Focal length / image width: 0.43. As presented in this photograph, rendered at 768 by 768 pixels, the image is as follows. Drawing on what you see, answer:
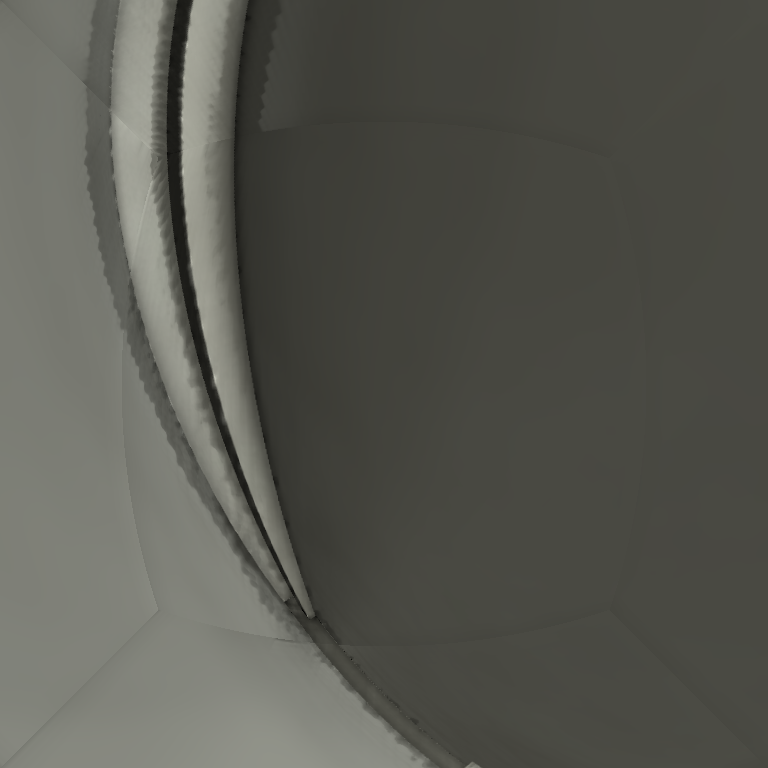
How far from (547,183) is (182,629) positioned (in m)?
0.136

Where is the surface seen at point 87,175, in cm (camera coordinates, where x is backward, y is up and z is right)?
(-8.5, 9.3, -13.2)

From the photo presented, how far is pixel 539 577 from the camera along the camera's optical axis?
0.138 meters

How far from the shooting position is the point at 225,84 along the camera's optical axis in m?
0.182

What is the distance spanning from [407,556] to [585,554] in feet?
0.548

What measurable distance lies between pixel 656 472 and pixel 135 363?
0.843 feet

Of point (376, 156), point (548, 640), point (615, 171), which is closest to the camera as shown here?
point (615, 171)

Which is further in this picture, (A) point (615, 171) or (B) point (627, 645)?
(B) point (627, 645)

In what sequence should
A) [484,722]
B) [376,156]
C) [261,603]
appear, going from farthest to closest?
[484,722] → [261,603] → [376,156]

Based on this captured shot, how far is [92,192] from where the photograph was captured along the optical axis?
0.326 feet

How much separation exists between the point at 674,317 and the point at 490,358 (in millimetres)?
69

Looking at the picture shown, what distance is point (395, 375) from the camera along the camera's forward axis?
6.76 inches

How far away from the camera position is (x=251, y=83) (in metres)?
0.172

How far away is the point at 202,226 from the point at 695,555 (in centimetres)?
40.0

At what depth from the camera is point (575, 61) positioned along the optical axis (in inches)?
1.98

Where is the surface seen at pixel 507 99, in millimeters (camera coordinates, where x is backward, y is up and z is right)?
(-72, 88, 38)

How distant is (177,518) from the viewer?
0.317 feet

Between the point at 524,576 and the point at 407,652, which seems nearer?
the point at 524,576

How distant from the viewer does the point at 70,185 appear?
56 mm

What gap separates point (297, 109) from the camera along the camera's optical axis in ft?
0.482

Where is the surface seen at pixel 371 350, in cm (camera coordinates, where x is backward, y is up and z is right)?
(-18.0, 1.8, -0.7)

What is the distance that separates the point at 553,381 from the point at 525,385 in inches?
0.46
